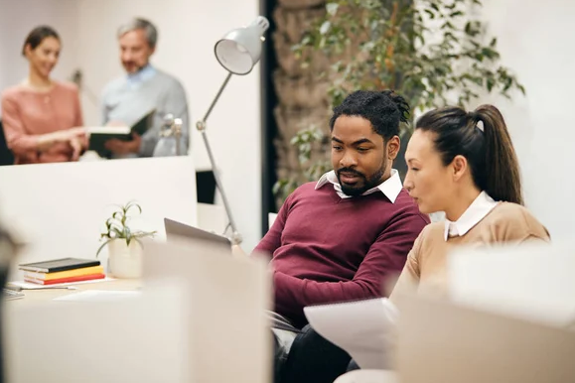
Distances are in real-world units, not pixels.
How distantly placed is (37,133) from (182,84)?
41.8 inches

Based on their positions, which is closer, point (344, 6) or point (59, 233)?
point (59, 233)

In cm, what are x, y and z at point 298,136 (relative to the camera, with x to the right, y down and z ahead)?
(5, -27, 396)

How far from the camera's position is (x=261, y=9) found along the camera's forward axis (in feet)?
17.1

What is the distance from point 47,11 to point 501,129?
5521 mm

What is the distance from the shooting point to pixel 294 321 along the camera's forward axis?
2.39 metres

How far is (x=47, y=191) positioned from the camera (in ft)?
9.26

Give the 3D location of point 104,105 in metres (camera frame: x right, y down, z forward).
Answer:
(-1.19, -0.56, 5.36)

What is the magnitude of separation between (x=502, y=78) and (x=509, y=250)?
2.60 m

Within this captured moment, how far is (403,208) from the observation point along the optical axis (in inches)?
93.2

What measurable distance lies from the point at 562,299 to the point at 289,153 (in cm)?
415

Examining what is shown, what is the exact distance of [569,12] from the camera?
11.6 ft

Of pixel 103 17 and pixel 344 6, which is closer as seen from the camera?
pixel 344 6

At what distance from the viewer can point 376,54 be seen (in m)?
3.72

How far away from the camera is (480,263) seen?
46.7 inches

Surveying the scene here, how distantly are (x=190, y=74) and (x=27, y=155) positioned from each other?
134 cm

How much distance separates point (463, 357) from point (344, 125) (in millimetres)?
1385

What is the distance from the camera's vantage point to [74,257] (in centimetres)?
288

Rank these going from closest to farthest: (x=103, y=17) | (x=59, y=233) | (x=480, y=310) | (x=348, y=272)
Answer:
(x=480, y=310) < (x=348, y=272) < (x=59, y=233) < (x=103, y=17)

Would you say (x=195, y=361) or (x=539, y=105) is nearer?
(x=195, y=361)

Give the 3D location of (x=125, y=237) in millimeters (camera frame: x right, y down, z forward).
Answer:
(-542, 155, 2750)

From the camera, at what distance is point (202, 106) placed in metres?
5.54

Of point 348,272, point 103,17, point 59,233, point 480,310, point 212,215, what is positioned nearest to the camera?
point 480,310
